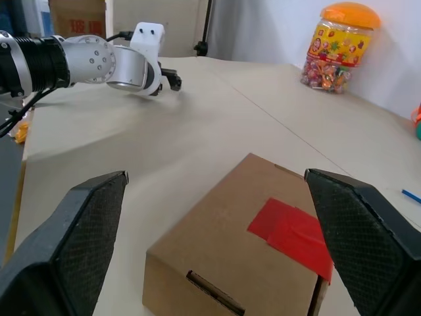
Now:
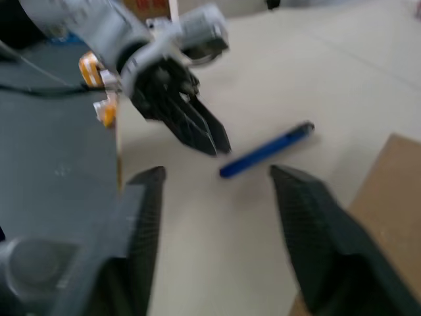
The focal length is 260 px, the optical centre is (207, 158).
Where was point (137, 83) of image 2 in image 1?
moved
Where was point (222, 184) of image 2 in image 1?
hidden
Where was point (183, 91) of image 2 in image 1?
moved
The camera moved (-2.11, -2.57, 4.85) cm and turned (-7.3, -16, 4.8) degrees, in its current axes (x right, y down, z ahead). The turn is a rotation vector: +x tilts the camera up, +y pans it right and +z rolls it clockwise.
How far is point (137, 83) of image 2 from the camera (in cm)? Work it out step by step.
Match in image 1: it moved, so can't triangulate
Depth by eye ≈ 23.2 cm
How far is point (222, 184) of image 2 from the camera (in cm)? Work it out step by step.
Match in image 1: hidden, so can't triangulate
Depth by eye ≈ 26.0 cm
